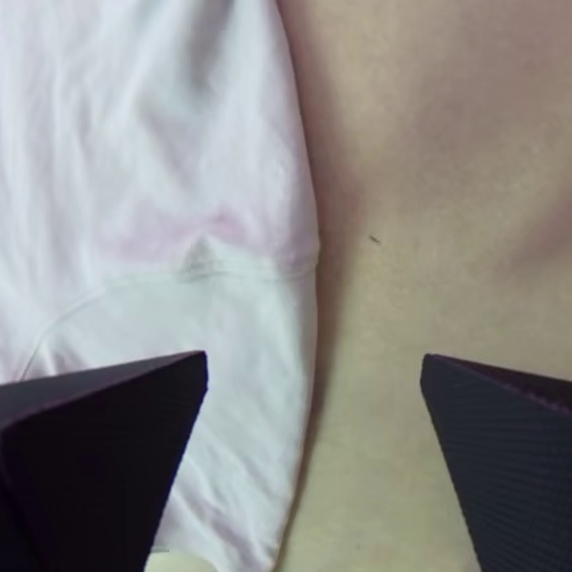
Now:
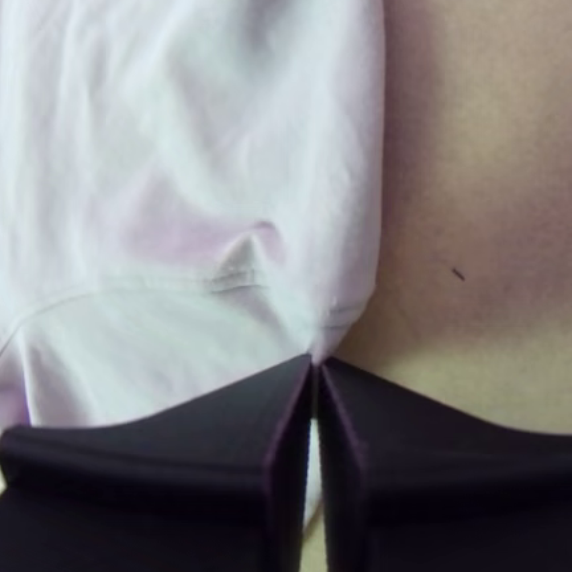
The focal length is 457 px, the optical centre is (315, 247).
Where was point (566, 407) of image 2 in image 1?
[490, 339]
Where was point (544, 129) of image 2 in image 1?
[423, 117]
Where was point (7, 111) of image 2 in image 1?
[13, 161]
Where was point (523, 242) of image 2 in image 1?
[422, 208]
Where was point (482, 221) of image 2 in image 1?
[386, 196]
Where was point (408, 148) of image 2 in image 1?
[320, 150]
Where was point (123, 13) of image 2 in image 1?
[97, 74]
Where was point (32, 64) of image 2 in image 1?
[29, 120]
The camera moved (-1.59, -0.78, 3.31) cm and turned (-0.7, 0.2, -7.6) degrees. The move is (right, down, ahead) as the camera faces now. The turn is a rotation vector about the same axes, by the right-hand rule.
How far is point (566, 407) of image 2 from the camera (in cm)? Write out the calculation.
Match in image 1: (490, 339)
Lens distortion: too large to triangulate
Depth ≈ 10.3 cm
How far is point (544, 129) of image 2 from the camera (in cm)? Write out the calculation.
Match in image 1: (423, 117)
Lens distortion: too large to triangulate
Depth ≈ 8.9 cm
